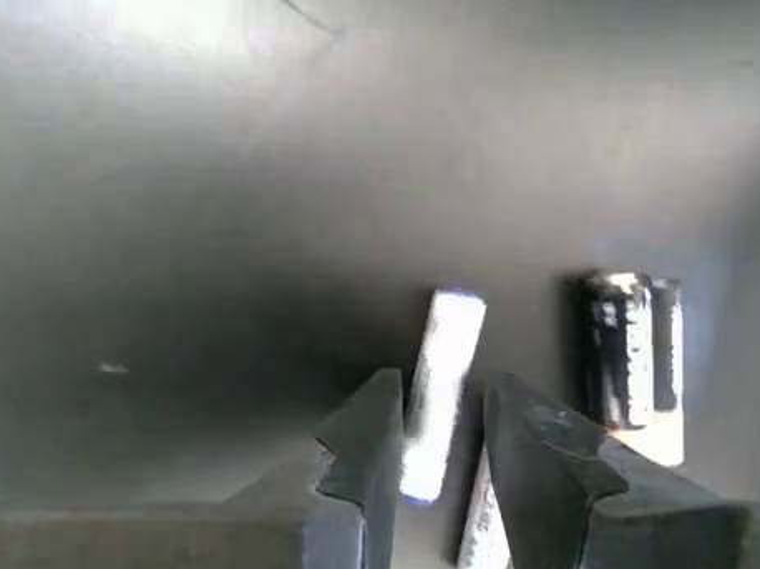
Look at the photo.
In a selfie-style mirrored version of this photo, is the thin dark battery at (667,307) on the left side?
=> Yes.
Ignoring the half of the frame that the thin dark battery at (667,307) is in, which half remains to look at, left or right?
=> Left.
